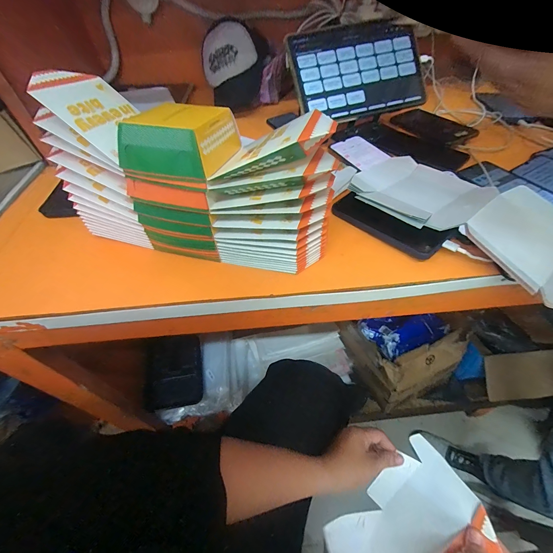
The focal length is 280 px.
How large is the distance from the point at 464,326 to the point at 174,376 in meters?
0.846

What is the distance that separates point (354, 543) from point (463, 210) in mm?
497

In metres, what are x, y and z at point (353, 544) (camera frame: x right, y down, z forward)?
(0.111, 0.388, 0.403)

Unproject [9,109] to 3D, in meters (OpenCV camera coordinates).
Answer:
(-0.508, -0.319, 0.531)

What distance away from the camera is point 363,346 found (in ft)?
2.944

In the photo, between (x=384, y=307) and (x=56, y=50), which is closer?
(x=384, y=307)

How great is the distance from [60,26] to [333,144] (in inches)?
29.00

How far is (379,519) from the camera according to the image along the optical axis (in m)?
0.418

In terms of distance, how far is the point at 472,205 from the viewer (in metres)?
0.389

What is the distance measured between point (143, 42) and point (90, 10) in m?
0.149

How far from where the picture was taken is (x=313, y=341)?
924 millimetres

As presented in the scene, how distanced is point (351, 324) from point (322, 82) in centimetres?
67.2

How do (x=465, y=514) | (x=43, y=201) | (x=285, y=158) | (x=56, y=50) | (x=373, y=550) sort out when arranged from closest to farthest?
1. (x=285, y=158)
2. (x=465, y=514)
3. (x=373, y=550)
4. (x=43, y=201)
5. (x=56, y=50)

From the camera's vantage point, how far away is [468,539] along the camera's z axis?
0.341m

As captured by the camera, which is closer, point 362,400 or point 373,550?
point 373,550

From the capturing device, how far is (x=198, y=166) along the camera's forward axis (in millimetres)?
294

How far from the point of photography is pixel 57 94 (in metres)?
0.304

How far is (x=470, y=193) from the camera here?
423 mm

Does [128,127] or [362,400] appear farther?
[362,400]

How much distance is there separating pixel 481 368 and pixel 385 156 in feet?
2.302

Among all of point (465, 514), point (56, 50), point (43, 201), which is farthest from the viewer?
point (56, 50)

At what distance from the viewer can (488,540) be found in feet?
1.088

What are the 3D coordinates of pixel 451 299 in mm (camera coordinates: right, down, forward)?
(247, 32, 393)
